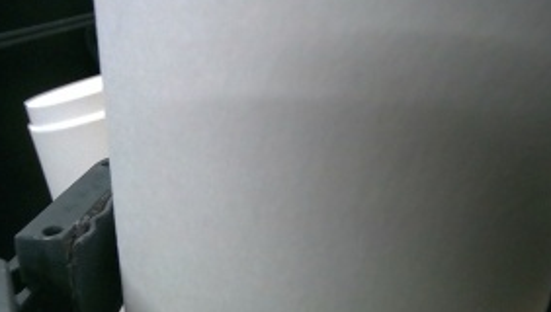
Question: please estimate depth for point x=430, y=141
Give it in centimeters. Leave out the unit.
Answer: 4.6

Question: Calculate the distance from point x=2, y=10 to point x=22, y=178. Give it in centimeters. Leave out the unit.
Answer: 49.0

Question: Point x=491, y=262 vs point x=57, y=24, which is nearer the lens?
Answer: point x=491, y=262

